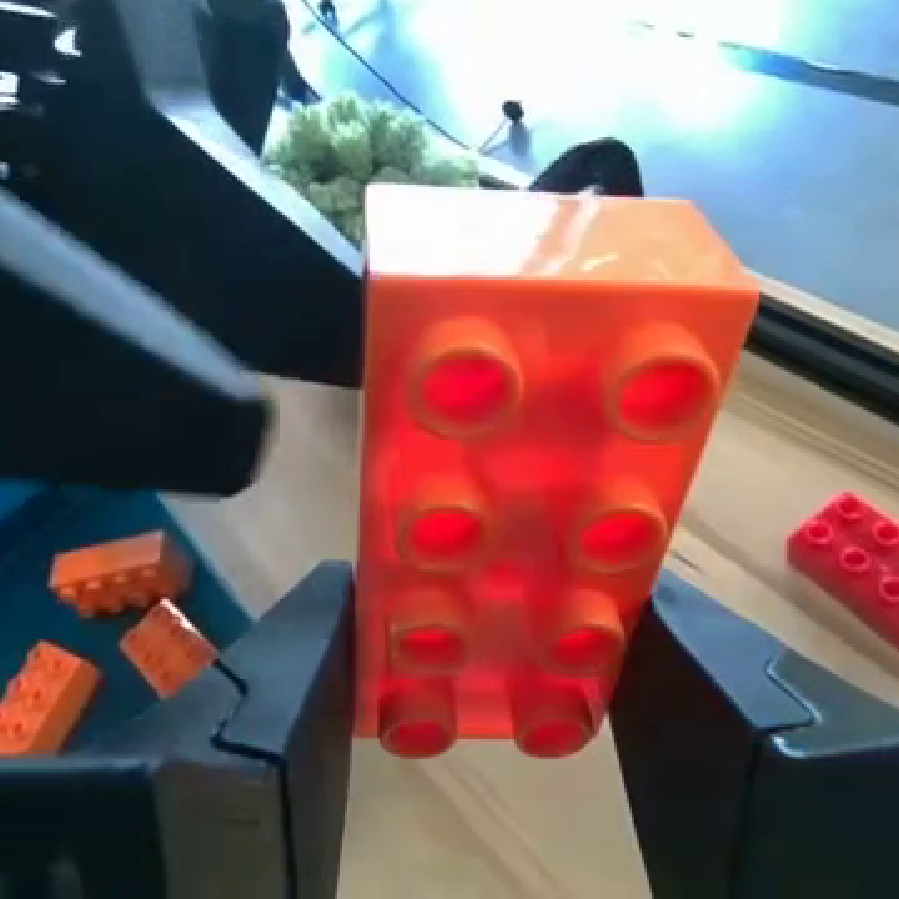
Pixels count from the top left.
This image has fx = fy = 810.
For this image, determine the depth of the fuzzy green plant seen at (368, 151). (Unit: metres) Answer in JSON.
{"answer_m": 0.38}

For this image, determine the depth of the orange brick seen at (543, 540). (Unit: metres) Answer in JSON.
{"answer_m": 0.08}

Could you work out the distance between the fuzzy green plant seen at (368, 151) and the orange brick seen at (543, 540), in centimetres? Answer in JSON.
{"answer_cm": 34}

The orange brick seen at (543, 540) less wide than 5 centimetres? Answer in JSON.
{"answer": true}

